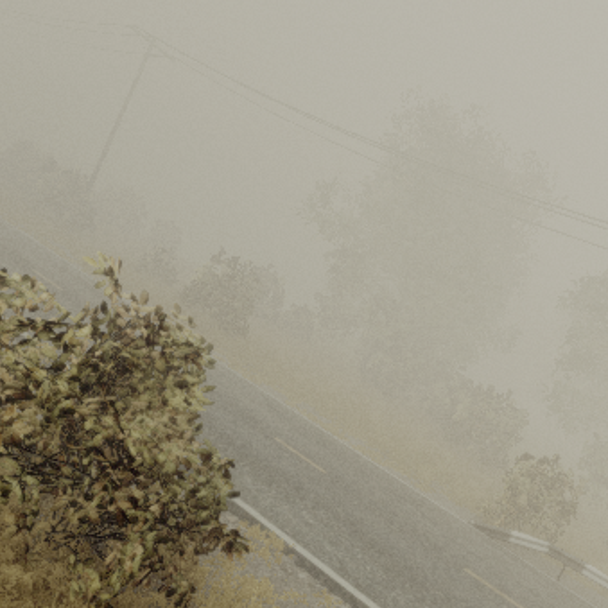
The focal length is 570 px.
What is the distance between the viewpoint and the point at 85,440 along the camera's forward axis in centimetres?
668

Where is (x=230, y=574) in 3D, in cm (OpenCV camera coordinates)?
(-108, 402, 825)

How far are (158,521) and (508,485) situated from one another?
39.4ft

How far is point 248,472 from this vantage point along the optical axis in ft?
39.3

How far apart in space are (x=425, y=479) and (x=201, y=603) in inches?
457

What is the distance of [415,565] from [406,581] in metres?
0.83

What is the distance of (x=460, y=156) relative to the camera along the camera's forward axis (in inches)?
1137

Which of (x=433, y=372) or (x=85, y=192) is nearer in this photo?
(x=433, y=372)

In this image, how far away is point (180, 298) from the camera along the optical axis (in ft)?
94.6

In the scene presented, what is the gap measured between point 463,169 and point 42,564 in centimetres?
2793

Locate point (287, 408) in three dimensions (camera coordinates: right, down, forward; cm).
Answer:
(-46, 350, 1895)

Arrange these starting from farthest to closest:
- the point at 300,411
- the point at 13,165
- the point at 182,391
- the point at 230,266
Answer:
the point at 13,165, the point at 230,266, the point at 300,411, the point at 182,391

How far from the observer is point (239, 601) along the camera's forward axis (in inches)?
283

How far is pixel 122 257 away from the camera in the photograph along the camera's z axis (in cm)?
3488

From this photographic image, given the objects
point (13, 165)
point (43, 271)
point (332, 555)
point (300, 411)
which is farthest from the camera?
point (13, 165)

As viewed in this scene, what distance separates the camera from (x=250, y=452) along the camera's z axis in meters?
13.1

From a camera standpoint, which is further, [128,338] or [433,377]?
[433,377]

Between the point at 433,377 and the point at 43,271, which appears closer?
the point at 43,271

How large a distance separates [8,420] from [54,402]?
1.91 ft

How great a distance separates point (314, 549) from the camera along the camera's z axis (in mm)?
9817
